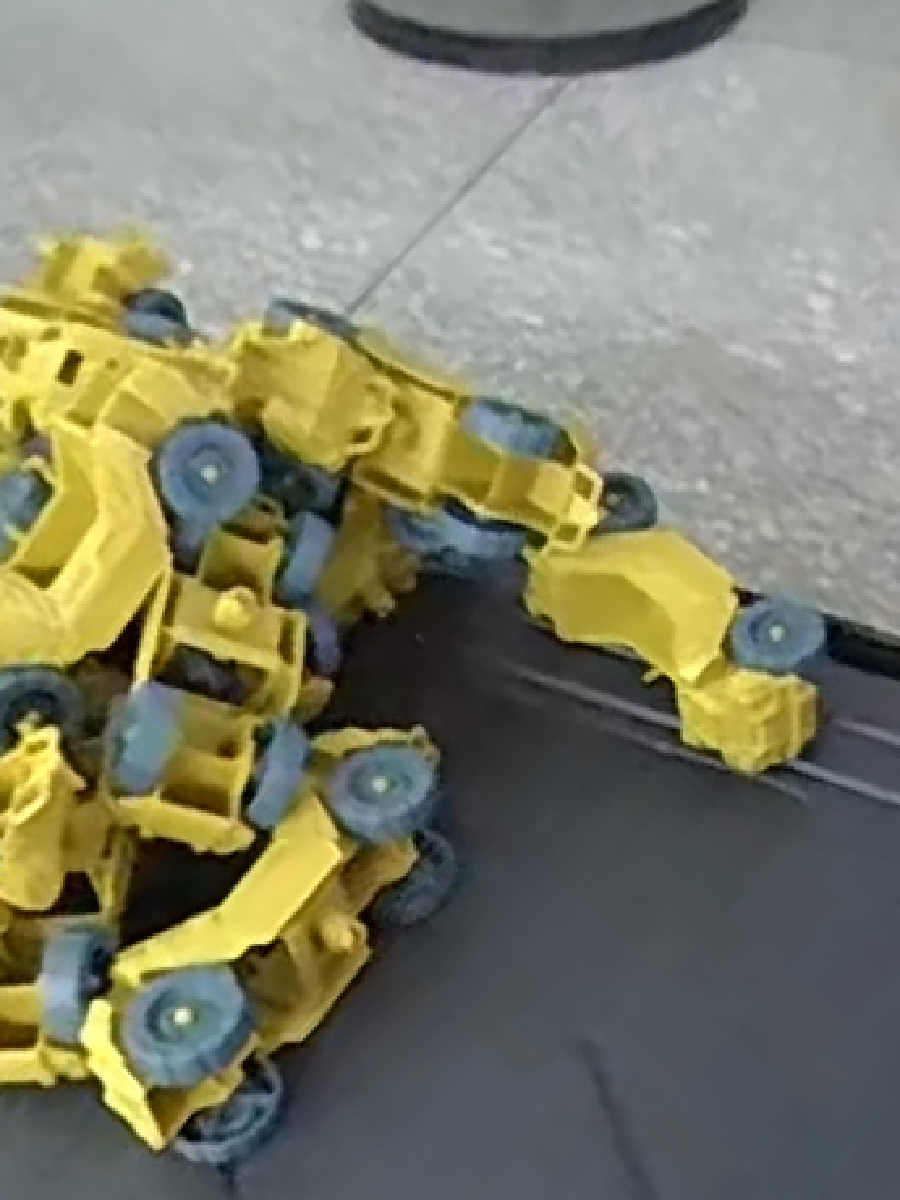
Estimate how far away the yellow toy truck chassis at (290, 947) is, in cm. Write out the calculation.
Edges: (423, 730), (132, 1131)
Actual span ≈ 18.0 cm
Apparent span = √((423 - 132)² + (1131 - 730)²) = 495 px
Focal length ≈ 1600 px
Distance = focal length · actual span / apparent span = 1600 · 18.0 / 495 = 58.2 cm
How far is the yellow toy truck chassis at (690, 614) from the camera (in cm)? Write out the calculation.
Edges: (542, 546), (799, 757)
Actual span ≈ 14.4 cm
Apparent span = √((799 - 542)² + (757 - 546)²) = 333 px
Distance = focal length · actual span / apparent span = 1600 · 14.4 / 333 = 69.2 cm
